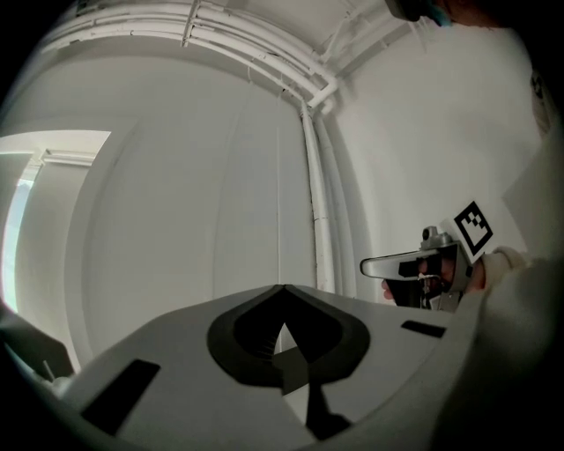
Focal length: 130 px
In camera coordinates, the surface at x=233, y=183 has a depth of 0.588 meters.
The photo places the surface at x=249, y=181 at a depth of 0.644 meters.
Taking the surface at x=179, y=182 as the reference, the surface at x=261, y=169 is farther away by 0.263 meters.
